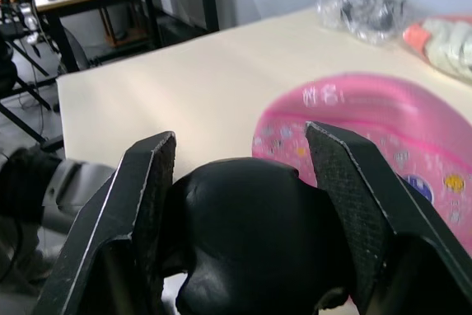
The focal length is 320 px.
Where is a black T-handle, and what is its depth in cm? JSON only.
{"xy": [254, 231], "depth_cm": 6.7}
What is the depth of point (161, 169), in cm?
7.8
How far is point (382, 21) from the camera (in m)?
0.613
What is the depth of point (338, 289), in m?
0.064
